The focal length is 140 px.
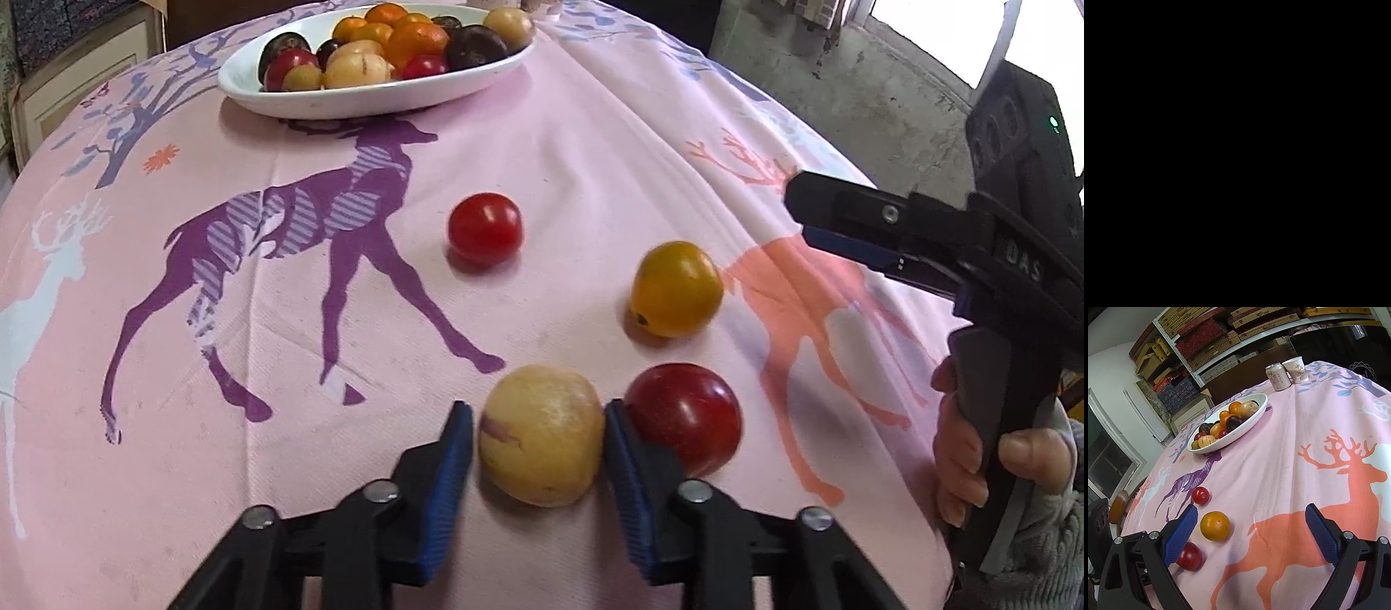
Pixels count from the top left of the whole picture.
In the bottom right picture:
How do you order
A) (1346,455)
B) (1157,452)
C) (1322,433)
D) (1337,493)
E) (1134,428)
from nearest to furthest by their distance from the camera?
1. (1337,493)
2. (1346,455)
3. (1322,433)
4. (1134,428)
5. (1157,452)

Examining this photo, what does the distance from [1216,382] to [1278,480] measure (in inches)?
50.16

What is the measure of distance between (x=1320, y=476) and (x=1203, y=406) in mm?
1358

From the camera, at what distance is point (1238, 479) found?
22.1 cm

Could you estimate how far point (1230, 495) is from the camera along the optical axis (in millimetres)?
207

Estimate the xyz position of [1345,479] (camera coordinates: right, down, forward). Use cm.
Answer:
(11.2, 2.1, 12.1)

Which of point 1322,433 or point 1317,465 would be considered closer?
point 1317,465

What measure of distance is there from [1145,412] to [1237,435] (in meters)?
1.567

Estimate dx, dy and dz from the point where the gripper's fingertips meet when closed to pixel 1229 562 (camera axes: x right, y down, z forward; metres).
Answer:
(-0.026, 0.069, 0.001)

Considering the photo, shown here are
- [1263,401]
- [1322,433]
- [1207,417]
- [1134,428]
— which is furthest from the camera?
[1134,428]

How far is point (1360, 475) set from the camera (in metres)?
0.111

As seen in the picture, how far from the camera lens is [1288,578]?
0.279ft

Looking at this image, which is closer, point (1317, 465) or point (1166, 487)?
point (1317, 465)

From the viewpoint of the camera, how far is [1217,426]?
359 mm

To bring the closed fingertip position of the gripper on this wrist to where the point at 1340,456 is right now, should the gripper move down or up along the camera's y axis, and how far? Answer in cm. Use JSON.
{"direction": "up", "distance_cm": 4.6}

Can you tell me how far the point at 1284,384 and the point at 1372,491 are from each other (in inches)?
16.43

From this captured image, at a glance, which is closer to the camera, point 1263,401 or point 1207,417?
point 1263,401

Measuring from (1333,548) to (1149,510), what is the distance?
1.390 feet

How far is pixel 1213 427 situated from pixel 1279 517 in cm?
29.0

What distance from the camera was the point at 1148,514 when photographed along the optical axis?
0.321 m

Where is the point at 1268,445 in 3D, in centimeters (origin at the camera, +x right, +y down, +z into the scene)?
(5.0, -2.3, 24.4)

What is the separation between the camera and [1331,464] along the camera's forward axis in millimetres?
144

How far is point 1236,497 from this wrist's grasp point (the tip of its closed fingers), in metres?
0.074

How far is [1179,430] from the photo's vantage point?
1.540 m

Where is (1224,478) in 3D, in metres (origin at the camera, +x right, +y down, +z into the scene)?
(-0.027, 0.034, 0.246)

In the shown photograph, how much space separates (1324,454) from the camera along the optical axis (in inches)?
6.18

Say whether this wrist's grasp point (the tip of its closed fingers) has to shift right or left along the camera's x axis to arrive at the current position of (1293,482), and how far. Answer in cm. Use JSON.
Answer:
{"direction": "right", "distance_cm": 5.1}
